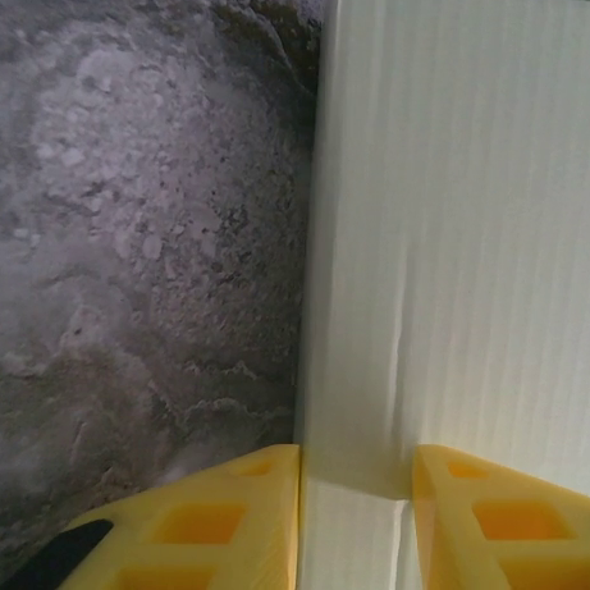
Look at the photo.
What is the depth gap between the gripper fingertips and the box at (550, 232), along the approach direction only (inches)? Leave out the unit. 0.7
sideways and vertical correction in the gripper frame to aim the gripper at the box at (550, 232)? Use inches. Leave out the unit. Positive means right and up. 1.3, 1.6
